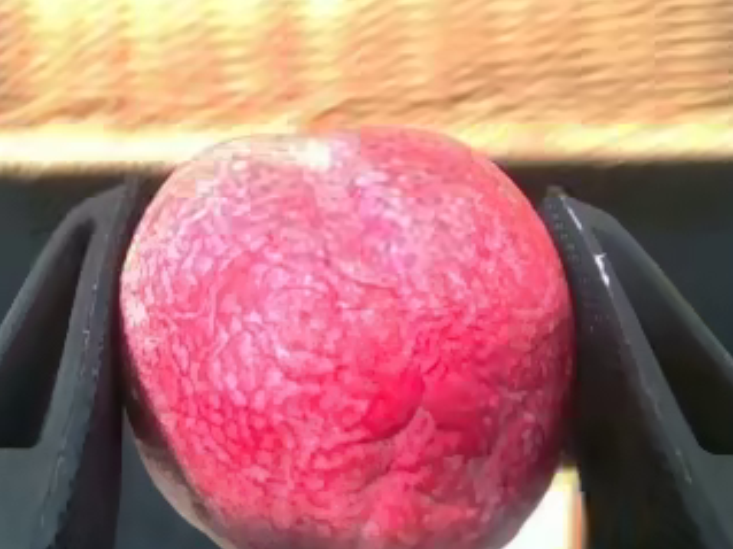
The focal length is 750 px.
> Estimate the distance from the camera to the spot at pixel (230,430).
3.4 inches
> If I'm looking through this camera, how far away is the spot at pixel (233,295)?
3.4 inches
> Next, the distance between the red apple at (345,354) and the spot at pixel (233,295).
0.6 inches
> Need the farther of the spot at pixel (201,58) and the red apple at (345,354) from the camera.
The spot at pixel (201,58)
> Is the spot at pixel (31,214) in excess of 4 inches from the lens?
Yes
